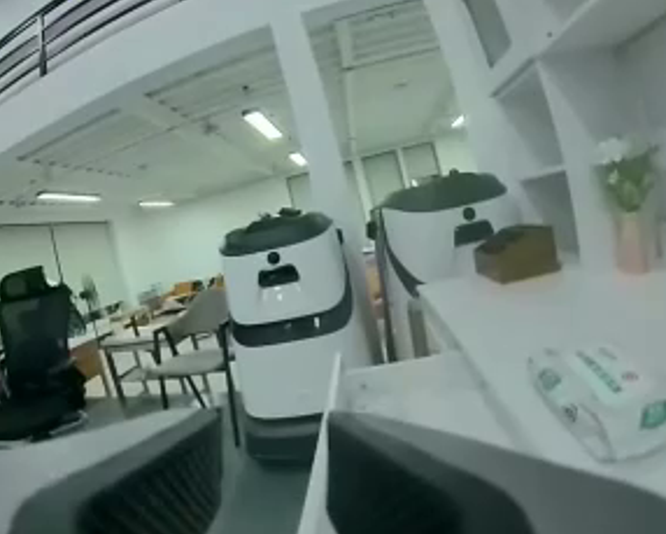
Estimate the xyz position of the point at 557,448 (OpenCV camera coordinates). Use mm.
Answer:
(216, 171, 298)

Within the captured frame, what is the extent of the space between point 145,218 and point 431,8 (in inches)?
185.24

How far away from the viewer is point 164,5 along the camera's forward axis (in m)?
2.13

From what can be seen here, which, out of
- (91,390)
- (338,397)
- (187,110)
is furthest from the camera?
(187,110)

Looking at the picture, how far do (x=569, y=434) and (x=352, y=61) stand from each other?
3.48 m

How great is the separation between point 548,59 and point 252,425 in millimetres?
1645

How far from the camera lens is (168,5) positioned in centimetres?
213.4

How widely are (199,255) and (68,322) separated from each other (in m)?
3.48

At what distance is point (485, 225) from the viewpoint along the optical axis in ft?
4.48

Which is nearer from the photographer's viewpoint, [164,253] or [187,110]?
[187,110]

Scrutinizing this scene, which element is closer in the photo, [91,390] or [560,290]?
[560,290]

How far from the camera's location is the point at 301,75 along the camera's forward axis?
2.01 metres

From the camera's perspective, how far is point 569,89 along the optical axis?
693mm

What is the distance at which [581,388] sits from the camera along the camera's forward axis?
1.002 ft

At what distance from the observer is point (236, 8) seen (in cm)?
194.5

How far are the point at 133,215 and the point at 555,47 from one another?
18.136 feet

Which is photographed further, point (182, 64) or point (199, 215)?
point (199, 215)

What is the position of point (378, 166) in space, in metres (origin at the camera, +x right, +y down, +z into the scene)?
(0.649, -1.383, 4.821)

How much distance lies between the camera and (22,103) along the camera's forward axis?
2135 mm

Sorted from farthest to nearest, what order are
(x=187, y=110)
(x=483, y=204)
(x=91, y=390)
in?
(x=187, y=110)
(x=91, y=390)
(x=483, y=204)

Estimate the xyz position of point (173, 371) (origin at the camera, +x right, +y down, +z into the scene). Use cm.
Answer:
(-82.2, 56.3, 169.9)

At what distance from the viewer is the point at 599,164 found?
0.69 meters

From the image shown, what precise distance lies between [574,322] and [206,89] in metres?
3.45
